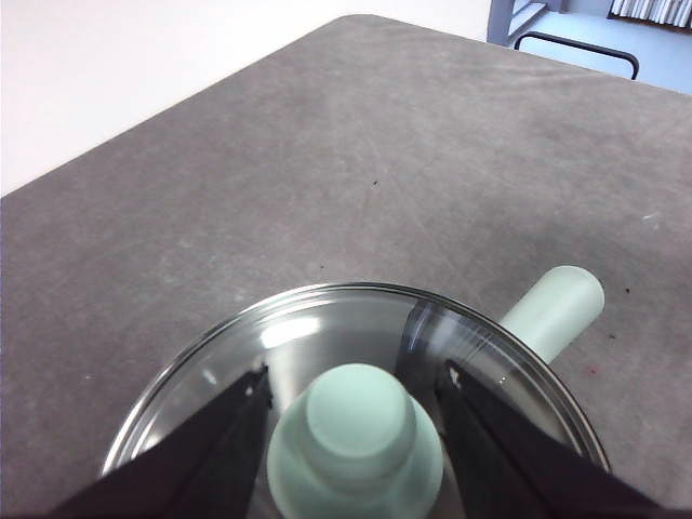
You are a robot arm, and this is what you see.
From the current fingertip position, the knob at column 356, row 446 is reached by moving 0.0 centimetres to the left, 1.4 centimetres down and 0.9 centimetres back.
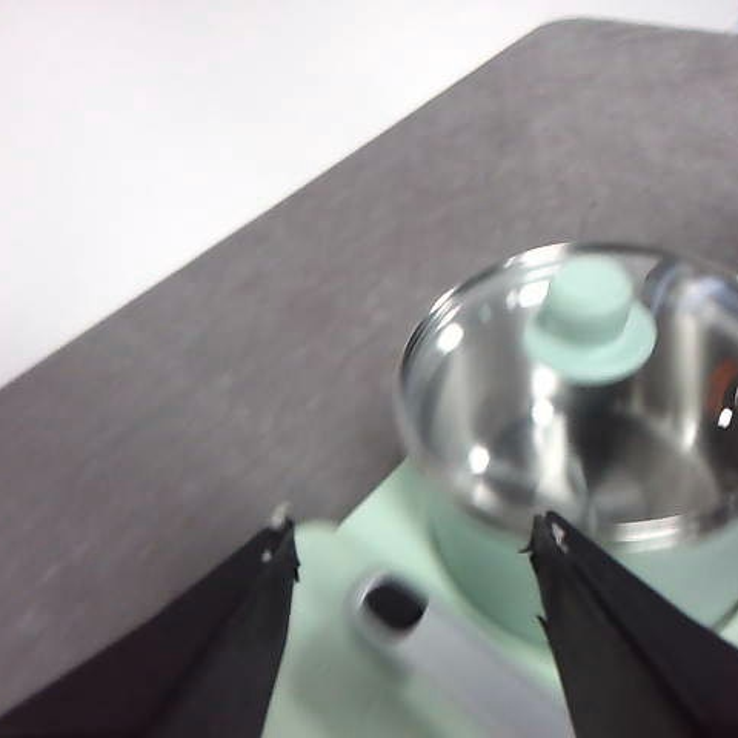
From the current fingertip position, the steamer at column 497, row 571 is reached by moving 3.0 centimetres to the right, 9.4 centimetres down and 11.7 centimetres forward.
